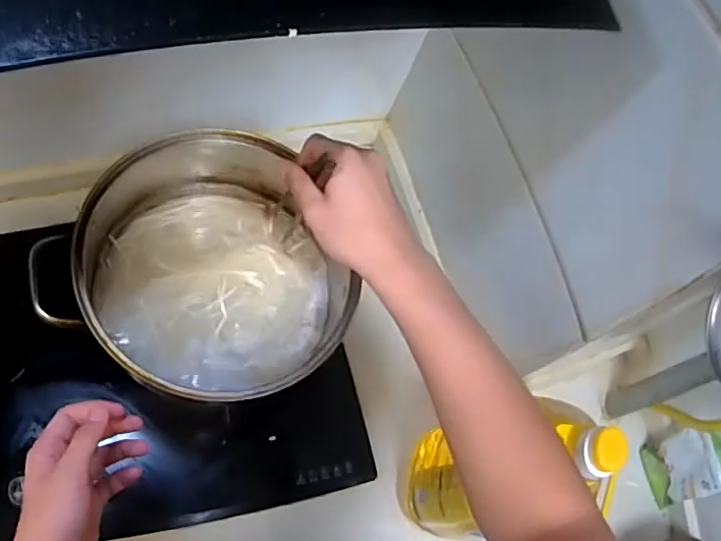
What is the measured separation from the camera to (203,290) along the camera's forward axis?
26.08 inches

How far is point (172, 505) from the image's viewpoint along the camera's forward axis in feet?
2.288

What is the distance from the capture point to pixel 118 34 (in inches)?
10.33

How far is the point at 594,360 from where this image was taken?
2.993ft

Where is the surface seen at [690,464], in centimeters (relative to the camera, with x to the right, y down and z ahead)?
(53.7, 28.9, 84.6)

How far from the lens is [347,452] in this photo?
79.4cm

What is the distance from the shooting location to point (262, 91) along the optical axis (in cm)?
85.9

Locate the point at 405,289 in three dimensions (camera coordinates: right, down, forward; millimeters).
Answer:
(34, 14, 461)

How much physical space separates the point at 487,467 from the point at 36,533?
31.3cm

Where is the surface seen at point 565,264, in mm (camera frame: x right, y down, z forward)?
(223, -5, 647)

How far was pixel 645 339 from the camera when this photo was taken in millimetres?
944

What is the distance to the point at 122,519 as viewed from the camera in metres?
0.671

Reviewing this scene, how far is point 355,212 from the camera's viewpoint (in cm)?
46.9
